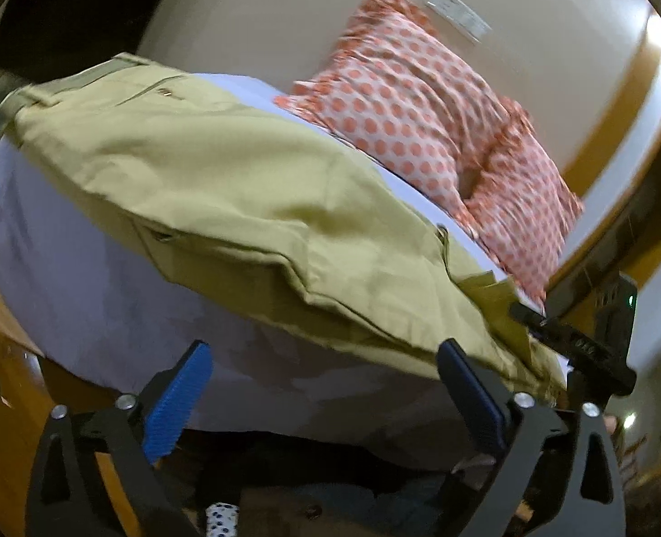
### Depth check: is point x=360, y=92 in front of point x=472, y=240 from the camera's point of view?
Yes.

### What depth does the camera see point x=390, y=209 at? (in cm)
Depth: 23.2 cm.

### Give the pixel coordinates of any pants.
x=218, y=188

